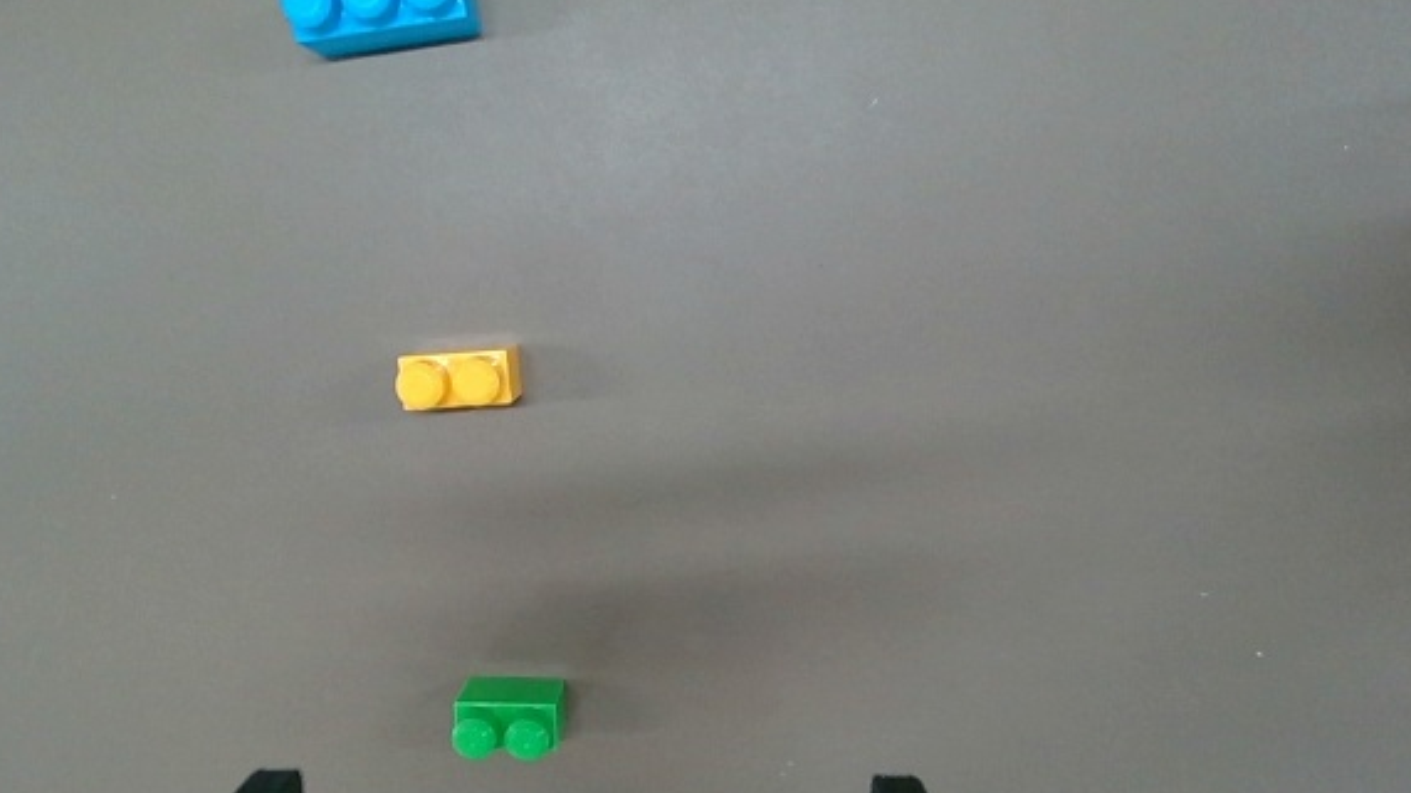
* **width (the green two-stud brick at pixel 510,720):** 7 cm
* **sensor-to-blue three-stud brick at pixel 379,6 distance:** 50 cm
* **range to the yellow block:** 54 cm
